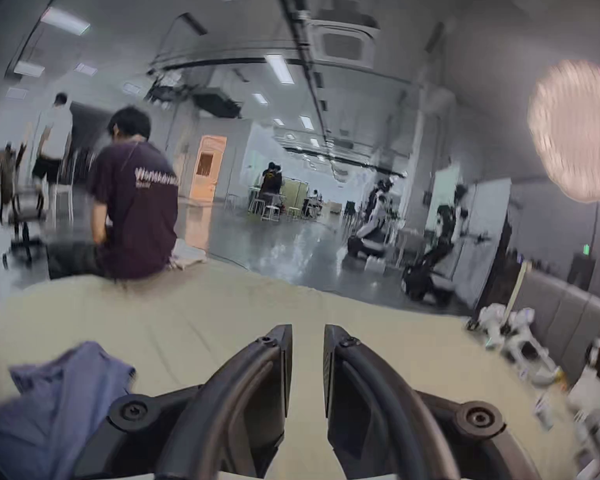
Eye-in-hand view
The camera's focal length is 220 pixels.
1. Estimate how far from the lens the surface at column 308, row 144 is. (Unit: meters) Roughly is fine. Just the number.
6.81
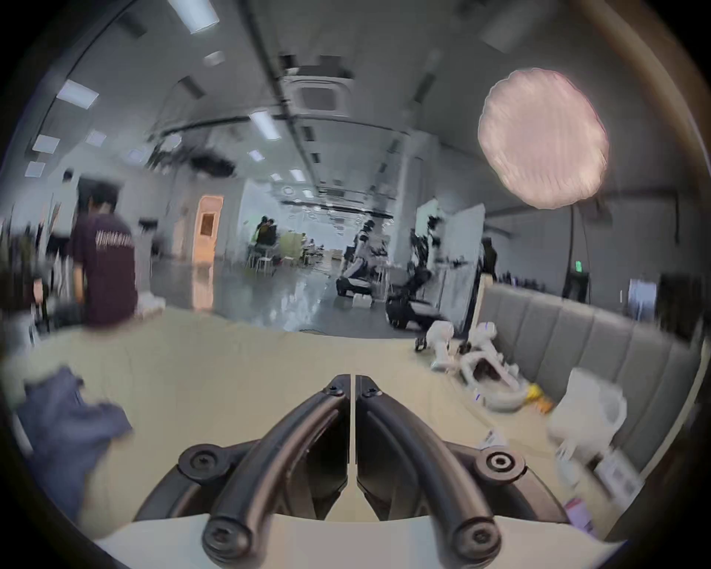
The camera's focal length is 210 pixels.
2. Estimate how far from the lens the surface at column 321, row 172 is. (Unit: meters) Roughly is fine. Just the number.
6.48
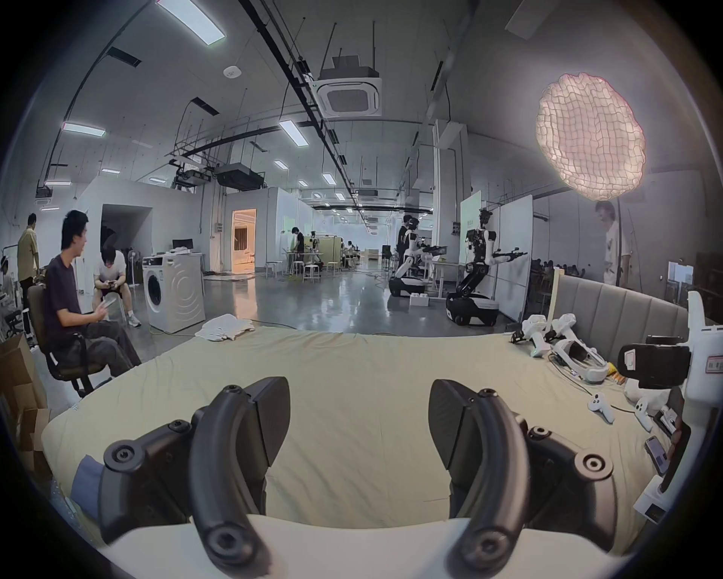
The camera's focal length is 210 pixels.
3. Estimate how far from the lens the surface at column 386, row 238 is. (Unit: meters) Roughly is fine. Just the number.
6.84
